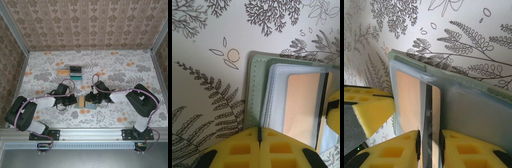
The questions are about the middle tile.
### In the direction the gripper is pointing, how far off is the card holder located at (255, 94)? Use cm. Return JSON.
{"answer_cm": 0.7}

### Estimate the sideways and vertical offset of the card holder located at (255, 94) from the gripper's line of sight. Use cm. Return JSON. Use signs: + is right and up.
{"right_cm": -0.2, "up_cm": 2.7}

